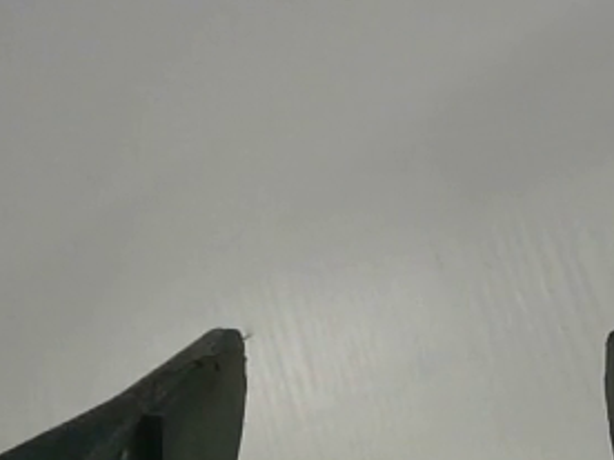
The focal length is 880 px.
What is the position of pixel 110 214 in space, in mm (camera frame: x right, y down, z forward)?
(-78, -6, 368)

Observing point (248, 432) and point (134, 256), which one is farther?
point (134, 256)

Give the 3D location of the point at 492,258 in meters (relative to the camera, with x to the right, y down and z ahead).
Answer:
(0.060, 0.009, 0.276)

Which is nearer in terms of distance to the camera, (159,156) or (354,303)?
(354,303)

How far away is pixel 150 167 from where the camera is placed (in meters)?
0.362

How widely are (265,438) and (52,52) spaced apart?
0.209 meters

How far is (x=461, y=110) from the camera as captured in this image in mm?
295

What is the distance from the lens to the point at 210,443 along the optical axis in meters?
0.126

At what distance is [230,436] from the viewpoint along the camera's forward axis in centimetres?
13.9

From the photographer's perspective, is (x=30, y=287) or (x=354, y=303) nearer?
(x=354, y=303)

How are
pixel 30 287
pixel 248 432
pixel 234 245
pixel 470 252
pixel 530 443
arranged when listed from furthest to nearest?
pixel 30 287 > pixel 234 245 > pixel 248 432 > pixel 470 252 > pixel 530 443

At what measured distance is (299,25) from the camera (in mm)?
341

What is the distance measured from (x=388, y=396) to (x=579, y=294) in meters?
0.071

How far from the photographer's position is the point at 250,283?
323mm

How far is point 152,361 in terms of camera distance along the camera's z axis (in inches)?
13.30

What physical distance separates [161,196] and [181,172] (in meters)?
0.013

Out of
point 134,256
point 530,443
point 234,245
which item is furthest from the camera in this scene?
point 134,256

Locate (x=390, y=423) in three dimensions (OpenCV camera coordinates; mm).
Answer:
(27, 63, 281)

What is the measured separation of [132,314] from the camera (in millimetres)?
348

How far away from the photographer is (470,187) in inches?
11.25

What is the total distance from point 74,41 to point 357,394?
0.705 feet

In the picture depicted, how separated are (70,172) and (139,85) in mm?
47
